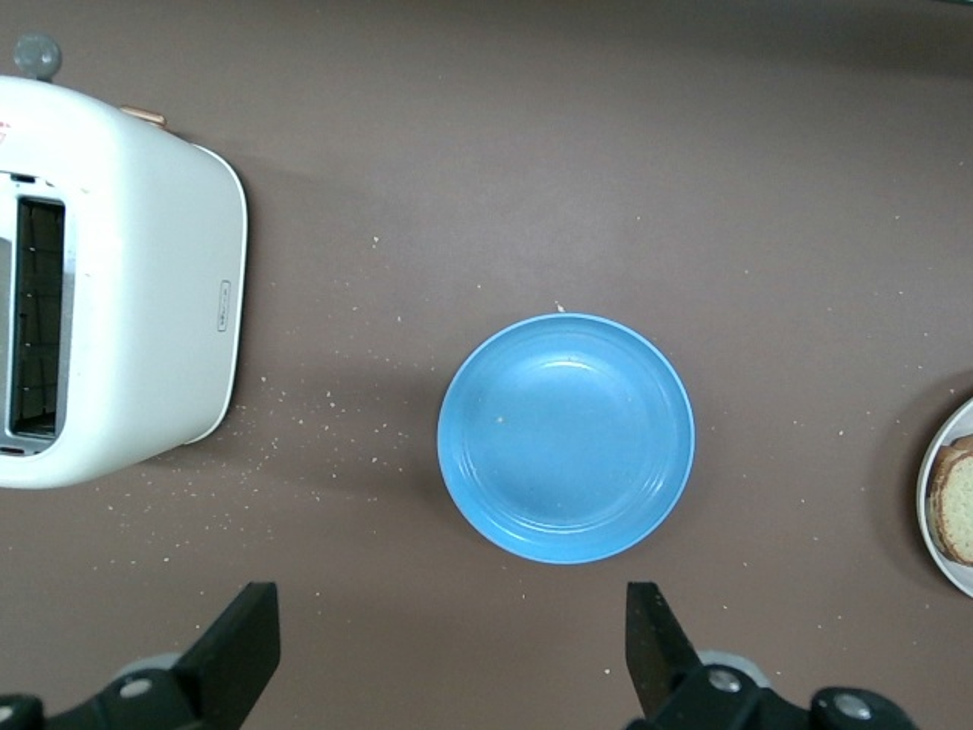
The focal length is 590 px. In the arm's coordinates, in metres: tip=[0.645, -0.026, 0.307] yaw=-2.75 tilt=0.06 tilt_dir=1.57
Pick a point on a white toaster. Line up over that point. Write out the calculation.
White toaster: at (123, 216)
Where the gripper would land: (487, 395)
Offset right in the picture: about -0.187 m
Offset up in the picture: about 0.127 m
Picture right, in the arm's axes = (cos(yaw), sin(yaw)) = (cos(-2.75), sin(-2.75)) = (-0.924, -0.382)
Picture up, in the arm's axes = (-sin(yaw), cos(yaw)) = (0.382, -0.924)
Move = offset right * picture right + offset up * picture up = -0.187 * (-0.924, -0.382) + 0.127 * (0.382, -0.924) = (0.221, -0.046) m
Target = tip + move = (0.645, -0.026) + (0.221, -0.046) = (0.866, -0.072) m
Length of the move = sqrt(0.221^2 + (-0.046)^2) = 0.226 m
Lined up to begin with (within 0.02 m)? 0.226 >= 0.02, so no
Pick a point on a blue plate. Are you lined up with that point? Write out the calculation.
Blue plate: at (569, 434)
Where the gripper would land: (487, 395)
Offset right in the picture: about 0.065 m
Offset up in the picture: about -0.032 m
Picture right, in the arm's axes = (cos(yaw), sin(yaw)) = (cos(-2.75), sin(-2.75)) = (-0.924, -0.382)
Picture up, in the arm's axes = (-sin(yaw), cos(yaw)) = (0.382, -0.924)
Move = offset right * picture right + offset up * picture up = 0.065 * (-0.924, -0.382) + (-0.032) * (0.382, -0.924) = (-0.072, 0.005) m
Target = tip + move = (0.645, -0.026) + (-0.072, 0.005) = (0.573, -0.021) m
Length of the move = sqrt((-0.072)^2 + 0.005^2) = 0.072 m
Lined up (within 0.02 m)? 0.072 >= 0.02, so no
